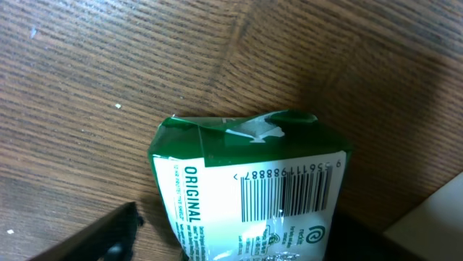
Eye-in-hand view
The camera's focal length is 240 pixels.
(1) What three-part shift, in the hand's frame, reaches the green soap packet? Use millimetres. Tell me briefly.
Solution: Head 5 mm right, 37 mm up and 21 mm back.
